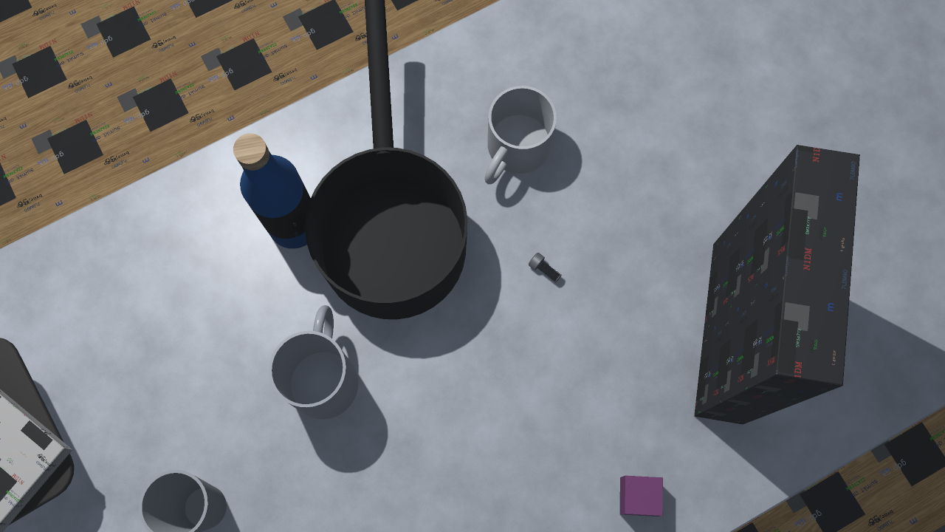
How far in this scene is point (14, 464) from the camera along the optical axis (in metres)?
0.963

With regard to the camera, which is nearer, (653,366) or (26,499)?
(26,499)

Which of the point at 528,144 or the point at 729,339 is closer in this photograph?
the point at 729,339

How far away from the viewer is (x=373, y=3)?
106.5 centimetres

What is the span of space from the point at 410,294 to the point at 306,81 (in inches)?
34.10

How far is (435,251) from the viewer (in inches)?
44.02

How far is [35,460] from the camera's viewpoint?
0.964 m

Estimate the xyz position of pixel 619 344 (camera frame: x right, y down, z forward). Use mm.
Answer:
(162, 87, 1094)

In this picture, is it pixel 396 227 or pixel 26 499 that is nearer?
pixel 26 499

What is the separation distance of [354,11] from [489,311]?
0.977 m

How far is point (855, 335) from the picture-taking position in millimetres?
1097

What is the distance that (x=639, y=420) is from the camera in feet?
3.520

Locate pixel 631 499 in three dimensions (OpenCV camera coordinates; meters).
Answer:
(0.163, 0.240, 1.014)

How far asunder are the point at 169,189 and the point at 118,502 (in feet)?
1.155

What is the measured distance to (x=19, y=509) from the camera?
968 millimetres

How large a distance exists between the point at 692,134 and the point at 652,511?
437mm

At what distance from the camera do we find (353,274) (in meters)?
1.111
